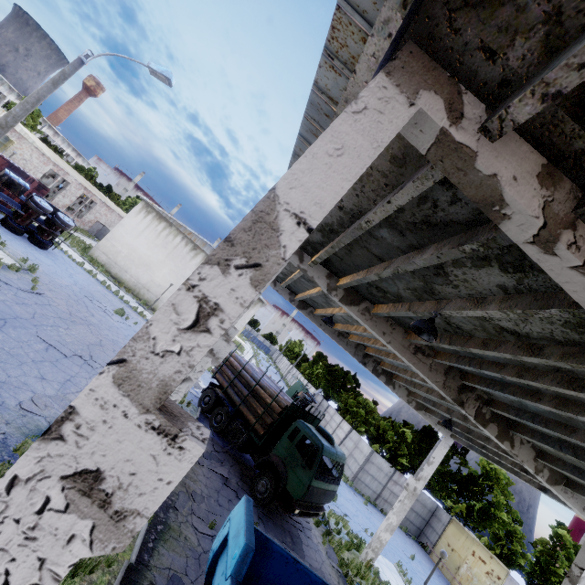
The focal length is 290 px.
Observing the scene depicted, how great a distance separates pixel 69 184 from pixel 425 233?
42.8 meters

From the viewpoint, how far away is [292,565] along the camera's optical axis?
16.6 feet

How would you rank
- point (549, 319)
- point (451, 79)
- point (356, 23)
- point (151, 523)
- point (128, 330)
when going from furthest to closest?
point (128, 330) > point (151, 523) > point (549, 319) > point (356, 23) > point (451, 79)

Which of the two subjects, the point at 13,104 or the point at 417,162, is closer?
the point at 417,162

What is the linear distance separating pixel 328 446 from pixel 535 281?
11.3 m

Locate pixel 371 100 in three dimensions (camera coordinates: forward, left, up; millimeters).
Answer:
(2084, -563, 1371)

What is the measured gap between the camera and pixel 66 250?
23953mm

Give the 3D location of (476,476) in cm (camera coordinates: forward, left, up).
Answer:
(2977, -1874, -1874)

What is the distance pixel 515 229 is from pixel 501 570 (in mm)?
30815

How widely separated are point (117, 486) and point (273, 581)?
5.15m

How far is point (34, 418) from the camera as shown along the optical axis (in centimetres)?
778

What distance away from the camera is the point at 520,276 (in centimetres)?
371

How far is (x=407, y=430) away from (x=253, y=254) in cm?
3299

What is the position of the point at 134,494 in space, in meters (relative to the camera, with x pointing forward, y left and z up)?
(1.66, 0.89, -1.14)

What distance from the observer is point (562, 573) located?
28844 mm

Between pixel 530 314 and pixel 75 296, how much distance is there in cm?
2117

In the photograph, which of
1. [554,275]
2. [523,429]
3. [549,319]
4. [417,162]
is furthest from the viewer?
[523,429]

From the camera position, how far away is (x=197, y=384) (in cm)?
2006

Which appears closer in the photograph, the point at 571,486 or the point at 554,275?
the point at 554,275

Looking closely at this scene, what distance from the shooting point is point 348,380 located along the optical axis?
52062 millimetres

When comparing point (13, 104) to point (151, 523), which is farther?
point (13, 104)

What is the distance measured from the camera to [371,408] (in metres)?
36.9

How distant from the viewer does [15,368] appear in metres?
8.82
